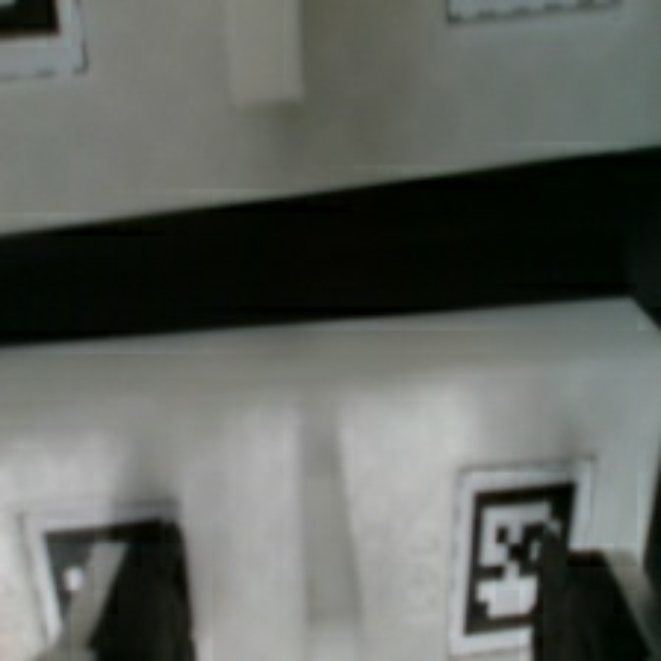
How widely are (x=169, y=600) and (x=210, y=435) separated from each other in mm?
18

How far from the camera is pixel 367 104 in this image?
66 mm

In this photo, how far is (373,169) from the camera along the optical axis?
6.8cm

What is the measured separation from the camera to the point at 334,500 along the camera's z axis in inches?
3.27

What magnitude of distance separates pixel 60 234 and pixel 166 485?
30 millimetres

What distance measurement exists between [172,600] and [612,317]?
8.4 cm

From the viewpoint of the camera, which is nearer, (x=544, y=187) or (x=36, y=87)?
(x=36, y=87)

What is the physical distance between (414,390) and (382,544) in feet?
0.060

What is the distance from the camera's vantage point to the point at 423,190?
8.2 centimetres

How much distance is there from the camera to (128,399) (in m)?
0.076

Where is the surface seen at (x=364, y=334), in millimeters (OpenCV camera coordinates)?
(5, 1, 85)

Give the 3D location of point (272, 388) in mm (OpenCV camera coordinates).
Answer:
(-10, 6, 78)

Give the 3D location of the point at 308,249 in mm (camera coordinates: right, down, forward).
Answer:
(-5, -8, 83)

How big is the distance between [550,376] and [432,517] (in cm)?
2.5

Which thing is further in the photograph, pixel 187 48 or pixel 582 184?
pixel 582 184

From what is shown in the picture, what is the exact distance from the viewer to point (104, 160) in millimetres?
65

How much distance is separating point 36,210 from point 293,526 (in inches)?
1.92

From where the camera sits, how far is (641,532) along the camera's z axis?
8.9 cm

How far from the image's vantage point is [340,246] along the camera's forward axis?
0.274ft

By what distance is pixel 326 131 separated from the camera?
0.066 m

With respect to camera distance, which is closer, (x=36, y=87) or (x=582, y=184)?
(x=36, y=87)
